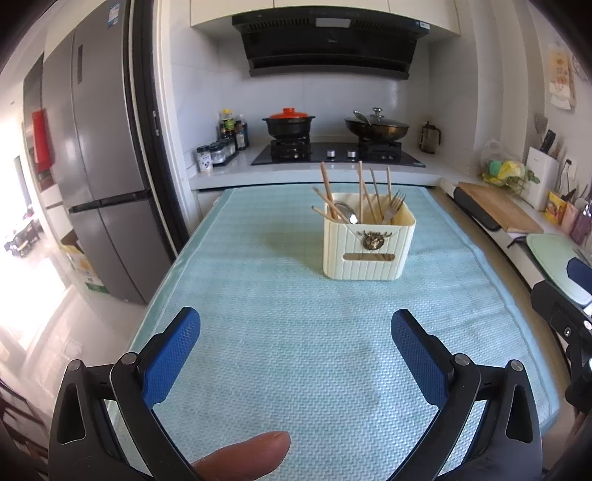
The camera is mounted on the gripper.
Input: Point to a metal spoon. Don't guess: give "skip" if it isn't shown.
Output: (348, 215)
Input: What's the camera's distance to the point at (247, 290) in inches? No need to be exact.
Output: 16 inches
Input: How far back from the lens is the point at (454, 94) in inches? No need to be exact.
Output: 29 inches
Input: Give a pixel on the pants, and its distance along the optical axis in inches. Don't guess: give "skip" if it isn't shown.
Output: skip
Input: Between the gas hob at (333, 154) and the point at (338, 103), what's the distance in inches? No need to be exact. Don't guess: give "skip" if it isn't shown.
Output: 19 inches
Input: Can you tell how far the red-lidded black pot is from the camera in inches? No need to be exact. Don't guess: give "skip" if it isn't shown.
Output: 35 inches
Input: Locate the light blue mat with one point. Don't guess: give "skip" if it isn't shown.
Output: (296, 333)
